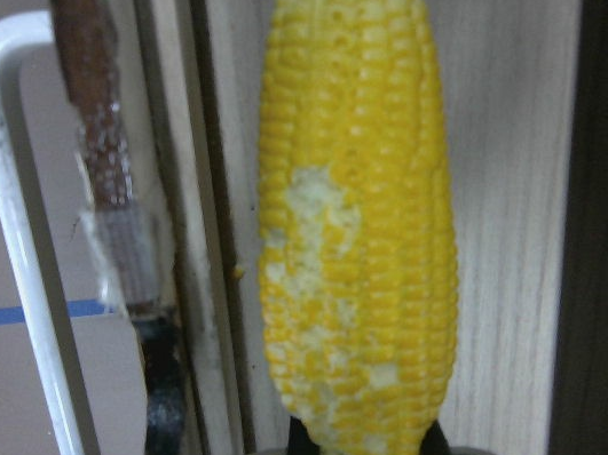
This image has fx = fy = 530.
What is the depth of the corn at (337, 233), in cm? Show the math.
True size ~ 4.4 cm
Edge pixels: (260, 233), (452, 233)
Size in the image = 452 - 260 = 192 px
Depth = focal length * true size / size in the image = 530 * 4.4 / 192 = 12.1 cm
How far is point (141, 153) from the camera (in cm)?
11.1
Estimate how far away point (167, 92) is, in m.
0.132
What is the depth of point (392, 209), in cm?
11.0
